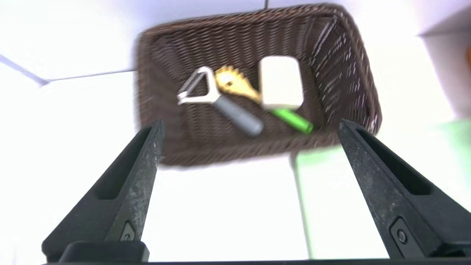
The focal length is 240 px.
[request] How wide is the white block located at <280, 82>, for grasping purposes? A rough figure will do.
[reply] 7 centimeters
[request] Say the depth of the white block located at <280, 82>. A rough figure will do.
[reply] 37 centimeters
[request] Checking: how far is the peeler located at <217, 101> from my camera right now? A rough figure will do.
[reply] 39 centimeters
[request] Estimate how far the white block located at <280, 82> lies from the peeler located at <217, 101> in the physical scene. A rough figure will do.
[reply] 10 centimeters
